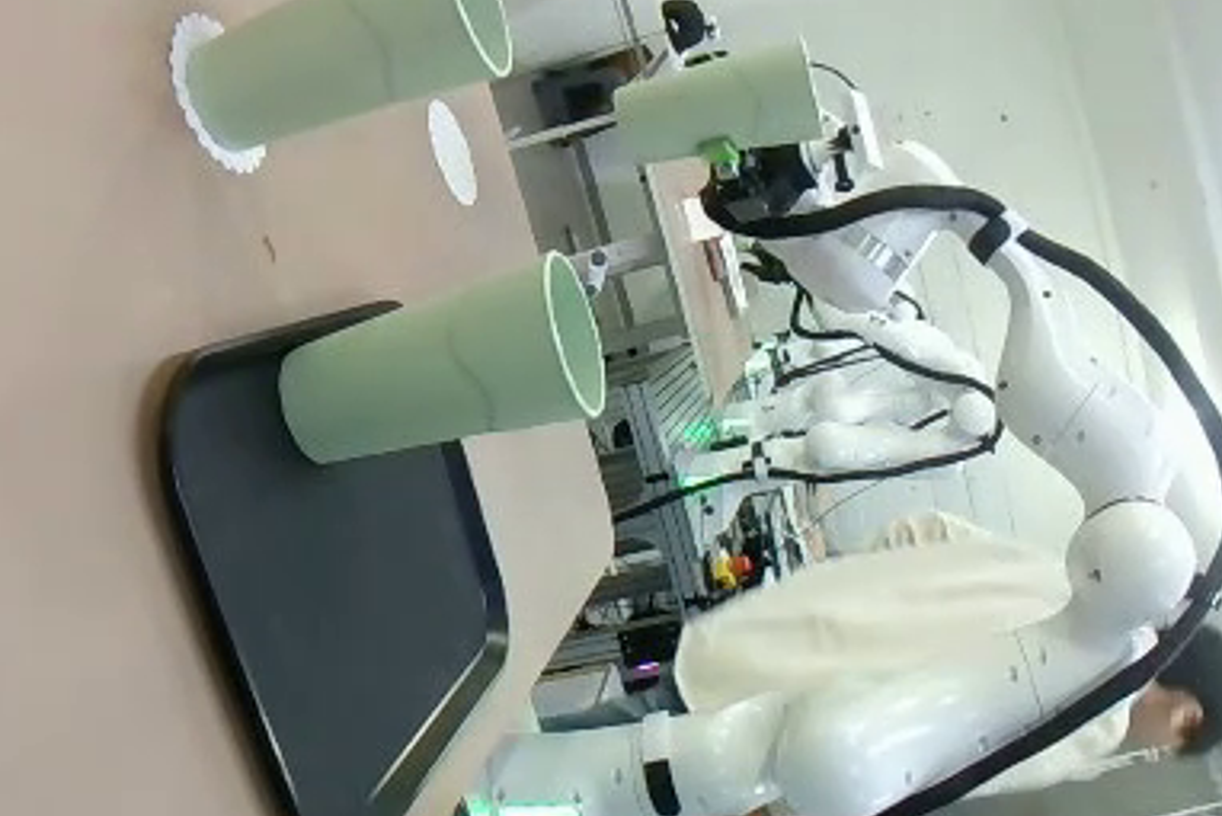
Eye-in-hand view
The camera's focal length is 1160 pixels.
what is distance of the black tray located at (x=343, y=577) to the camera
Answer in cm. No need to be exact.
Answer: The black tray located at (x=343, y=577) sits about 63 cm away.
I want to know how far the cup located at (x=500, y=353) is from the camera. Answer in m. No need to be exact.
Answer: The camera is 0.55 m from the cup located at (x=500, y=353).
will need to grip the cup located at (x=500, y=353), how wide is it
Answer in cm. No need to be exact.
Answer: Around 7 cm across.
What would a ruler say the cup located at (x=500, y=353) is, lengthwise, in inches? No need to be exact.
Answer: Roughly 7 in.
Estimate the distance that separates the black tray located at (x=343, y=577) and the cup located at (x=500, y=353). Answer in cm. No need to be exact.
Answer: I'd say 16 cm.
